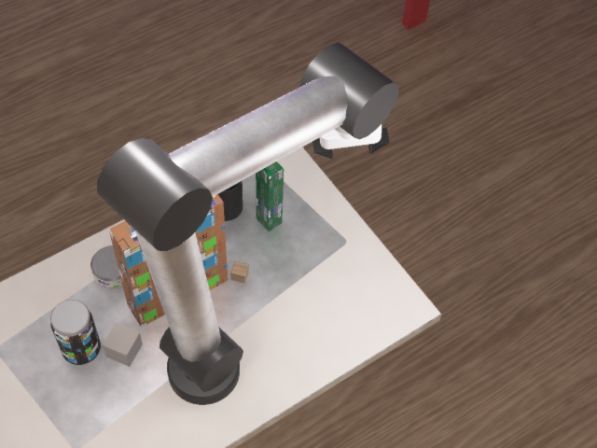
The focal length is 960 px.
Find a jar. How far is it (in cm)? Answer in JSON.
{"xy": [75, 331], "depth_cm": 176.0}
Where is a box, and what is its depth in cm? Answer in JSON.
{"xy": [270, 195], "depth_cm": 193.8}
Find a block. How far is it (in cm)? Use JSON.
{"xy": [240, 272], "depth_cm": 196.1}
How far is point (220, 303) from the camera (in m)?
1.95
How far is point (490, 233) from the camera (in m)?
3.05
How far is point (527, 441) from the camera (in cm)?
267.7
